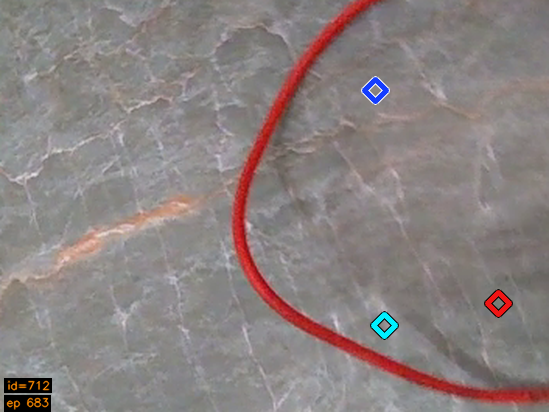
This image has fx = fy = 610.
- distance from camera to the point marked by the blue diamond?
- 0.157 metres
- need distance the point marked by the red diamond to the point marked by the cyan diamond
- 0.029 metres
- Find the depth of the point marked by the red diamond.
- 0.140 metres
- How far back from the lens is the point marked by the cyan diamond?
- 0.152 metres
